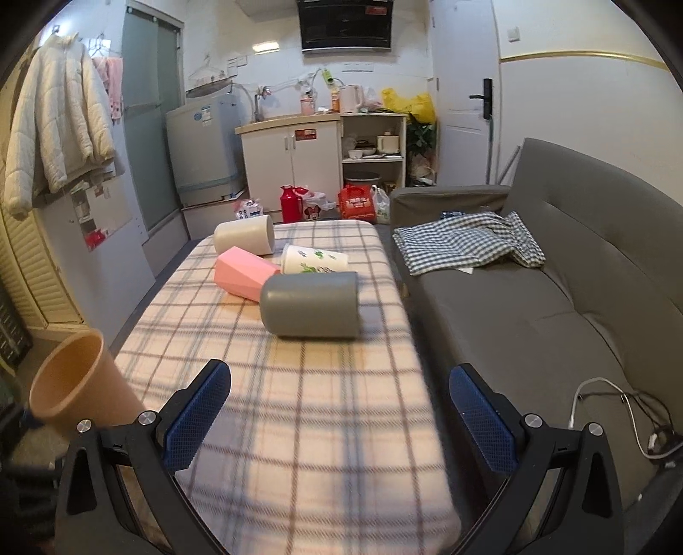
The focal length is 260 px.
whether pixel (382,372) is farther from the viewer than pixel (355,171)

No

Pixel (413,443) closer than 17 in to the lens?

Yes

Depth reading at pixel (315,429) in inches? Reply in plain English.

Around 7.9 in.

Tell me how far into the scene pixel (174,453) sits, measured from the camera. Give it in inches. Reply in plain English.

2.2 in, roughly.

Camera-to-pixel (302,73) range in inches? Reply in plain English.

Approximately 63.4 in.

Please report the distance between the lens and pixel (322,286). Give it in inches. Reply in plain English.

The camera is 10.3 in from pixel (322,286).

